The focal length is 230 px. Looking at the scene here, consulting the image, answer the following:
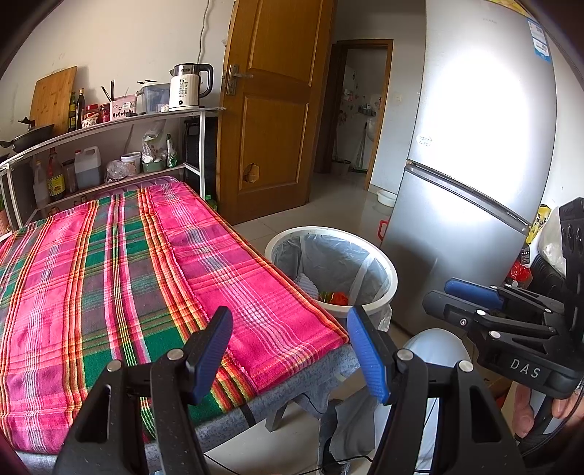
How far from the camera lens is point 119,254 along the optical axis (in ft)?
0.877

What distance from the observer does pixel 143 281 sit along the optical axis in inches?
9.16

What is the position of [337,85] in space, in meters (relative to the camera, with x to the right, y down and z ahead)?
(0.644, -2.209, 2.352)

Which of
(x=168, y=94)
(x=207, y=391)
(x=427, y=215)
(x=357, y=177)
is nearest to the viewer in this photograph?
(x=207, y=391)

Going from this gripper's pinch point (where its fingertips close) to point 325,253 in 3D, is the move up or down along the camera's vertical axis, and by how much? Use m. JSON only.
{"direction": "up", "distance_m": 0.031}

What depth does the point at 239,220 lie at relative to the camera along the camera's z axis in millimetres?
1435

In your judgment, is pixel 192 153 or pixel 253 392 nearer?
pixel 253 392

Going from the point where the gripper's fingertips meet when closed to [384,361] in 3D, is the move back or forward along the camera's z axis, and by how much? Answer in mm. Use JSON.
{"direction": "back", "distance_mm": 59}

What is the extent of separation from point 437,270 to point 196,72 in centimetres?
128.8

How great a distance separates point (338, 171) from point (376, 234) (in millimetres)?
1803

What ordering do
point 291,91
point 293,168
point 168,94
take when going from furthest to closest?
point 293,168, point 291,91, point 168,94

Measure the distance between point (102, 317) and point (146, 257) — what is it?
115 millimetres

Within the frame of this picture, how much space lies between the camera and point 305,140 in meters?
1.487

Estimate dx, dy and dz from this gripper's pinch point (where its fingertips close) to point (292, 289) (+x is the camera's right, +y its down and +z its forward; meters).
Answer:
(0.004, 0.009, 0.131)

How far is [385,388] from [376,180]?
2715 mm

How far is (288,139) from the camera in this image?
1382mm

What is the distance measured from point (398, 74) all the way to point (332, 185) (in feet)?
5.191

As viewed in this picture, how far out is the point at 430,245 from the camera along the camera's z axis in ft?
2.148

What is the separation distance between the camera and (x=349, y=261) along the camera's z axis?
0.497m

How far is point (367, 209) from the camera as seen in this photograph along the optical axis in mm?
2013

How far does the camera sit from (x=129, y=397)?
5.1 cm

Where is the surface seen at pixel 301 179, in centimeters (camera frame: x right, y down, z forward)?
(9.4, -54.8, 166.3)

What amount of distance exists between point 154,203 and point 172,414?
48.0 cm

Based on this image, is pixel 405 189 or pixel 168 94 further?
pixel 168 94

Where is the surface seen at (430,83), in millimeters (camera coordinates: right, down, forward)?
(455, -541, 463)

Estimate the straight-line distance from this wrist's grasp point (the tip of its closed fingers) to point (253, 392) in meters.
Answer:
0.081

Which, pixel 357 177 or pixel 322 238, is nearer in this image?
pixel 322 238
